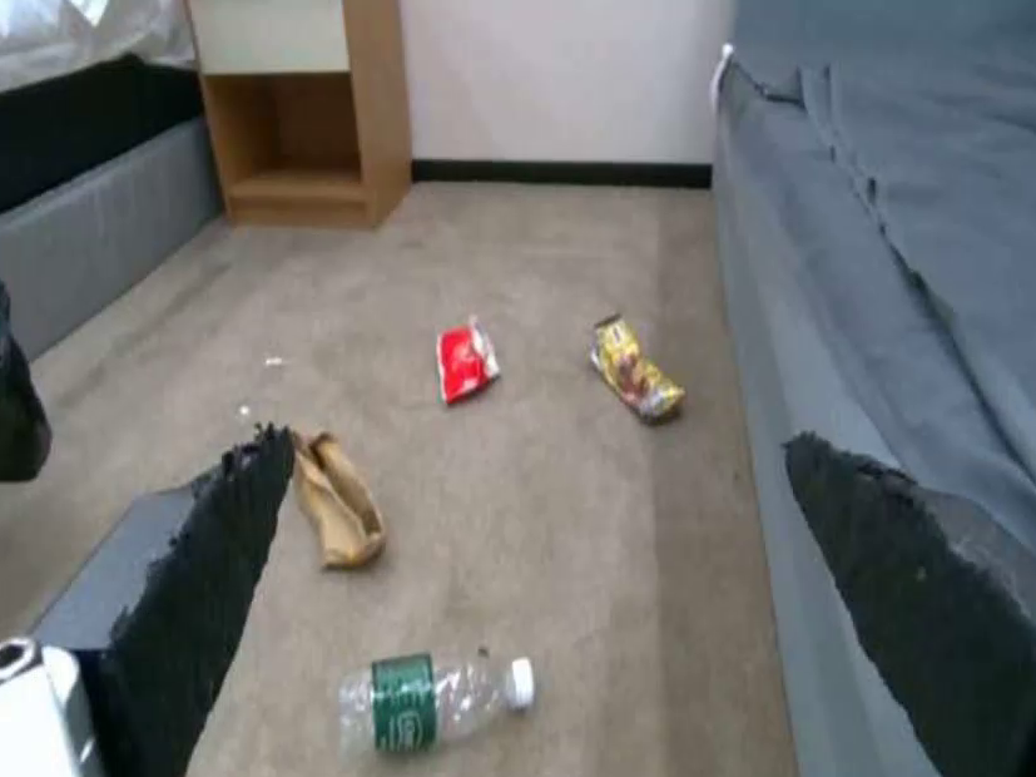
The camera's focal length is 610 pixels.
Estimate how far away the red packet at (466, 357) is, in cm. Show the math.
True span: about 9.0 cm
Edges: (439, 371), (491, 346)
Span in the image = sqrt((491 - 439)^2 + (371 - 346)^2) = 58 px
Distance from the camera = focal length * true span / span in the image = 610 * 9.0 / 58 = 94.7 cm
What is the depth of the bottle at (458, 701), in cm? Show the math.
True span: about 17.7 cm
Edges: (339, 704), (532, 700)
Span in the image = sqrt((532 - 339)^2 + (704 - 700)^2) = 193 px
Distance from the camera = focal length * true span / span in the image = 610 * 17.7 / 193 = 55.9 cm
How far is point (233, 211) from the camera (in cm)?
157.0
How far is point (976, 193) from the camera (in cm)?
51.6
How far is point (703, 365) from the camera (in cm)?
102.1
